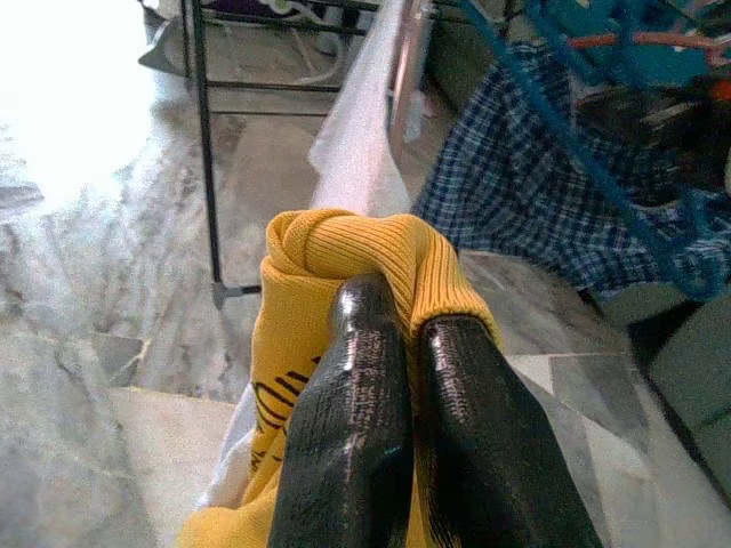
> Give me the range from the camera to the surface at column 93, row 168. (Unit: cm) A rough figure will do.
109 centimeters or so.
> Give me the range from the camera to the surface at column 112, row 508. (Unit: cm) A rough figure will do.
70 centimeters or so.
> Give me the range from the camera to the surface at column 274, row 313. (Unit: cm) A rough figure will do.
12 centimeters or so.
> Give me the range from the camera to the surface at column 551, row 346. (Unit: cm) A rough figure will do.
114 centimeters or so.
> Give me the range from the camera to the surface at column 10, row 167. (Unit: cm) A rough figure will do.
103 centimeters or so.
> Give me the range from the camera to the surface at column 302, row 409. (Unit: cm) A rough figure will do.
7 centimeters or so.
